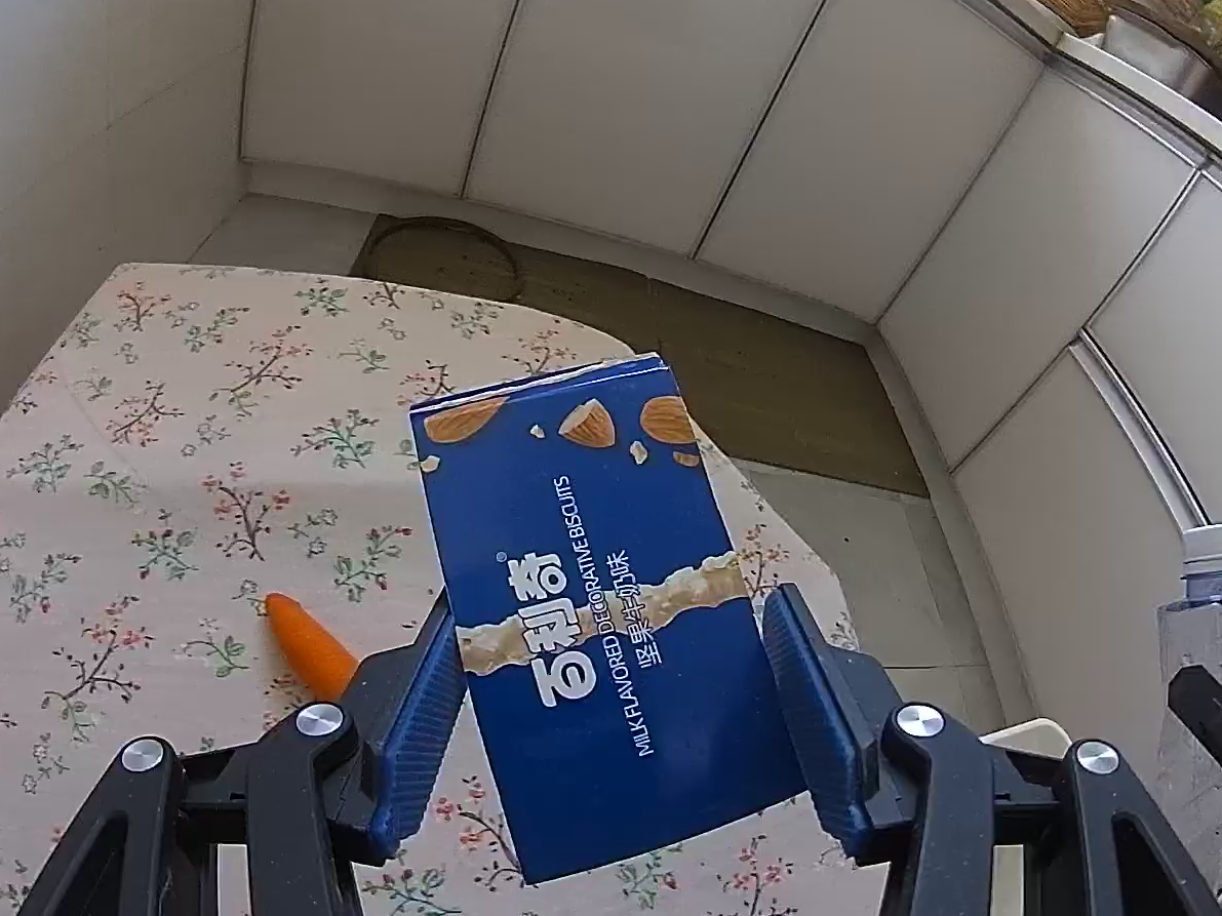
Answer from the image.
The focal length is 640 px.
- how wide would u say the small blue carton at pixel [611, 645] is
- ~5.3 cm
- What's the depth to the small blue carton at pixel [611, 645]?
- ~10.6 cm
